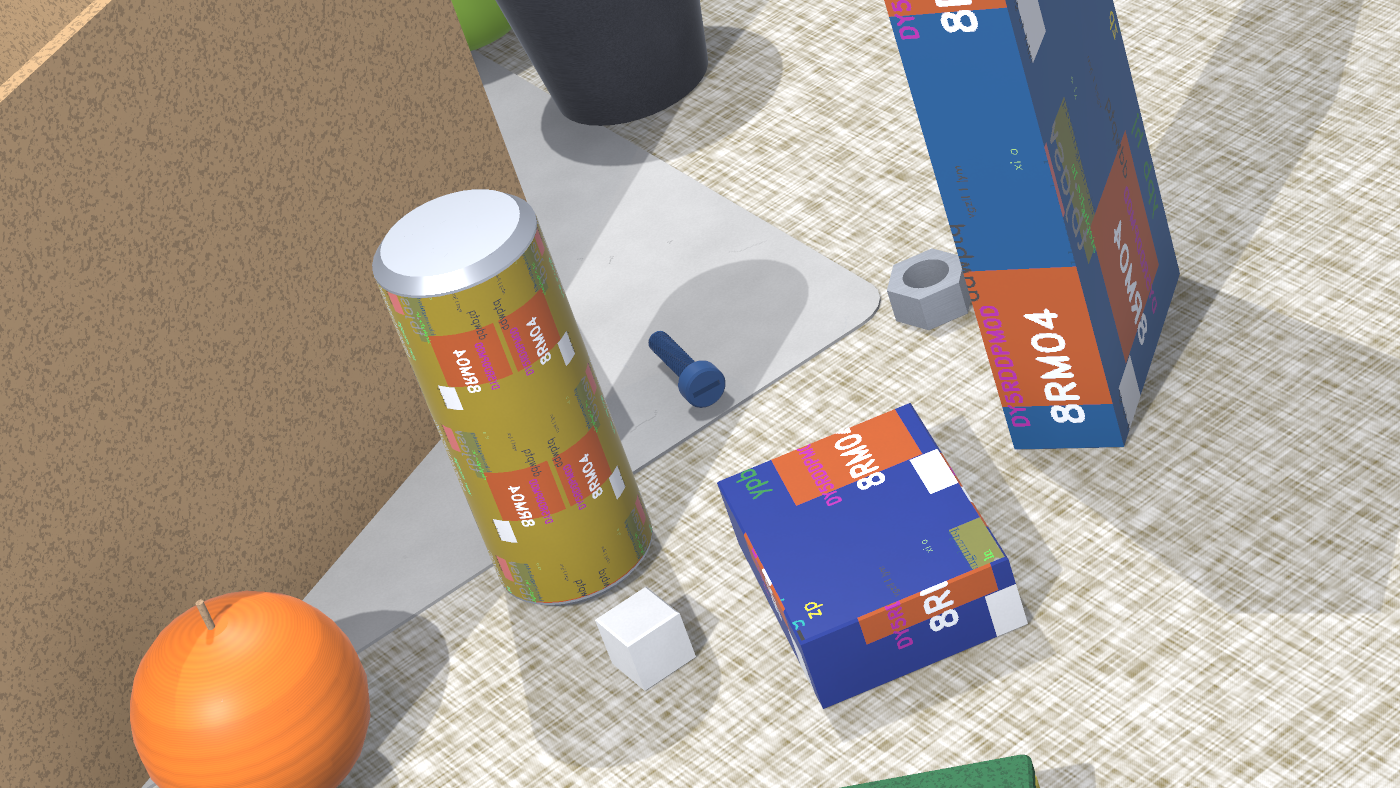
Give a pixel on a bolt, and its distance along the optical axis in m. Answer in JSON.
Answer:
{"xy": [691, 374], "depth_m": 1.158}

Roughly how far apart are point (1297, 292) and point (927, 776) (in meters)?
0.265

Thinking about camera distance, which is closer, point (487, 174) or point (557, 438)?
point (557, 438)

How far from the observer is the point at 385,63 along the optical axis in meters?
1.148

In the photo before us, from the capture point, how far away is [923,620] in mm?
1019

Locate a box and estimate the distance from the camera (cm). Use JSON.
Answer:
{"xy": [871, 555], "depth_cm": 103.4}

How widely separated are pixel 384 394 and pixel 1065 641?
273 mm

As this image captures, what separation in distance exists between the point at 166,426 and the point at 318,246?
0.292ft

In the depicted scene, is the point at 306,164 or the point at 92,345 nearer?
the point at 92,345

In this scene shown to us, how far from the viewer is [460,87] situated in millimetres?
1183

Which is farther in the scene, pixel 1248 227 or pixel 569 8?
pixel 569 8

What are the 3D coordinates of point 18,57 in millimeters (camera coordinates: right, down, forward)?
(-263, -130, 1312)

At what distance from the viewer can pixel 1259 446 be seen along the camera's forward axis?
1068mm

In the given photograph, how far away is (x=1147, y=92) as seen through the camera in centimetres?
124.8

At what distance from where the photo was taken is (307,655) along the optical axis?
3.367 ft

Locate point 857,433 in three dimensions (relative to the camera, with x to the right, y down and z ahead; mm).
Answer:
(50, 13, 1085)

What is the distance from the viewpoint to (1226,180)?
3.900 ft

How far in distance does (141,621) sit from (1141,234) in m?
0.346

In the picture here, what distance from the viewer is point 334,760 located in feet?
3.385
